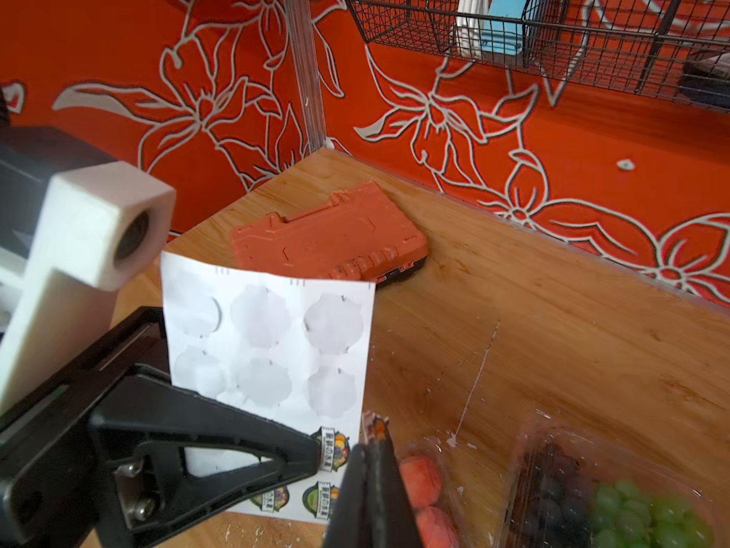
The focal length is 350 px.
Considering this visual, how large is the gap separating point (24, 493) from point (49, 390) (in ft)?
0.112

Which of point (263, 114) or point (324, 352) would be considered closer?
point (324, 352)

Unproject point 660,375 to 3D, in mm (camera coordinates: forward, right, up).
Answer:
(420, 360, -115)

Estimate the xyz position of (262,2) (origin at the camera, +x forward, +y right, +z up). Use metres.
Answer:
(0.647, -0.192, 0.477)

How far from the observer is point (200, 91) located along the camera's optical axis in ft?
2.080

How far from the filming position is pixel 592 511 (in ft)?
0.913

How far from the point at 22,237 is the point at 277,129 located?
0.746 m

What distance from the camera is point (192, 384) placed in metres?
0.146

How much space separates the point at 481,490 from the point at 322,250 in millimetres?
338

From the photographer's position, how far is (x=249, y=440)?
14.3 cm

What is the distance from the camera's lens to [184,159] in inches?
26.10

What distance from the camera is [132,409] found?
0.432ft

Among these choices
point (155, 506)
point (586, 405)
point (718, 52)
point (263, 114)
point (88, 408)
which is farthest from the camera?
point (263, 114)

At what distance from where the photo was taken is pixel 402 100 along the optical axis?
66.3 centimetres

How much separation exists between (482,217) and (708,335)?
34.6 centimetres

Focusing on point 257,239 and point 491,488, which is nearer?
point 491,488

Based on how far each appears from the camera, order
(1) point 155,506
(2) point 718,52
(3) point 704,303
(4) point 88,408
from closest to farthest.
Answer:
(4) point 88,408 → (1) point 155,506 → (2) point 718,52 → (3) point 704,303

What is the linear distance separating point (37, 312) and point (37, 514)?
0.058 m

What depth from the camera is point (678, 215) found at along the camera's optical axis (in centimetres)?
48.5

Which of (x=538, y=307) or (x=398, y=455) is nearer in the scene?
(x=398, y=455)

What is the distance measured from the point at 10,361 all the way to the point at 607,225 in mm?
671

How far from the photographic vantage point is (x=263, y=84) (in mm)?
720

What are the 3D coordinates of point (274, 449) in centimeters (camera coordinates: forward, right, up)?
(14.7, -3.7, -6.7)
